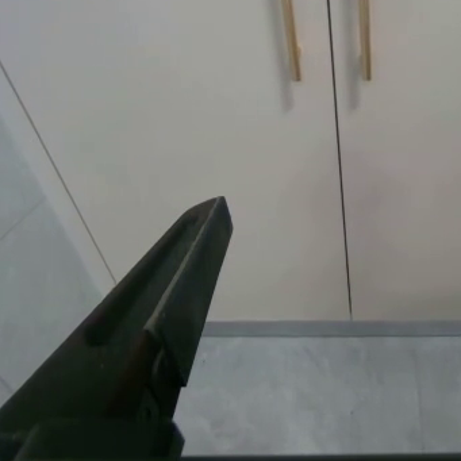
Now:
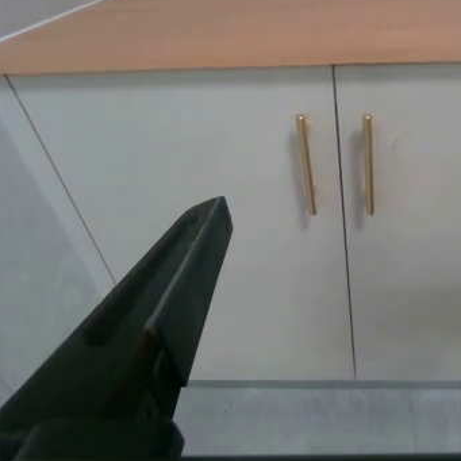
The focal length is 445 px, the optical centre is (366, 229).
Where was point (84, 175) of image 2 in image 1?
[20, 32]
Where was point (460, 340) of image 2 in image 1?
out of view
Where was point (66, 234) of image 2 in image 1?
[6, 120]
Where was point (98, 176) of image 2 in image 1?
[36, 34]
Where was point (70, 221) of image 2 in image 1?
[9, 100]
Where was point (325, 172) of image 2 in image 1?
[311, 25]
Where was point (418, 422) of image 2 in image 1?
[422, 372]
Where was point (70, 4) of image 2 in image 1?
out of view
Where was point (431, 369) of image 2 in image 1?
[438, 307]
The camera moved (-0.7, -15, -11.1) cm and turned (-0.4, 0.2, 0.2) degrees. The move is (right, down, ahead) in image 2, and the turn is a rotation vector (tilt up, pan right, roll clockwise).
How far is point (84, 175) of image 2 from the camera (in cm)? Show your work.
In image 1: (20, 32)
Lens distortion: too large to triangulate
Estimated depth ≈ 60.3 cm
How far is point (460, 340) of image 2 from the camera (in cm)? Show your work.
In image 1: out of view, so can't triangulate
Estimated depth ≈ 82.2 cm
